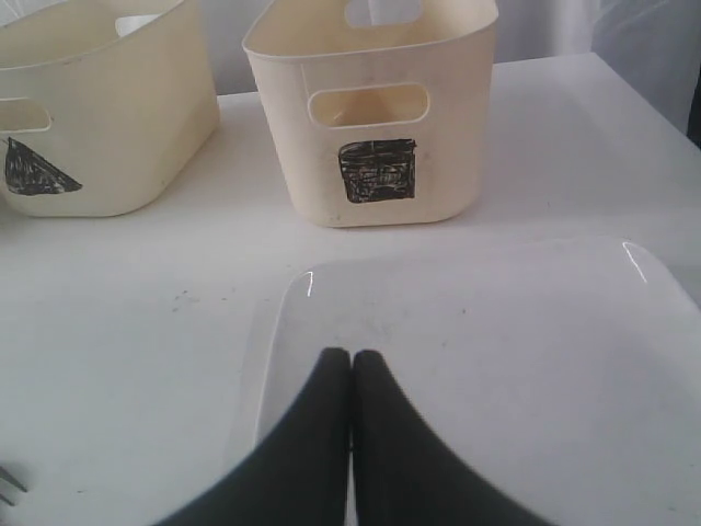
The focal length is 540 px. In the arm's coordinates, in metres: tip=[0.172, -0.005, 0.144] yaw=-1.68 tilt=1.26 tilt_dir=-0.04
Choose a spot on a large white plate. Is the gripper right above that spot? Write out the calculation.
Large white plate: pixel (493, 362)
Going straight down, the gripper lands: below the picture
Error right in the picture: about 0.060 m
Error up in the picture: about 0.132 m
Picture right, in the arm's axes = (cos(yaw), sin(yaw)) = (cos(-1.68), sin(-1.68)) = (-0.109, -0.994)
Picture up, in the arm's axes = (-sin(yaw), cos(yaw)) = (0.994, -0.109)
Move = error right * picture right + error up * picture up = 0.060 * (-0.109, -0.994) + 0.132 * (0.994, -0.109) = (0.125, -0.074) m
Target = tip + move = (0.172, -0.005) + (0.125, -0.074) = (0.297, -0.079) m
Distance to move = sqrt(0.125^2 + (-0.074)^2) = 0.145 m
Lined up (within 0.02 m)? 0.145 >= 0.02, so no
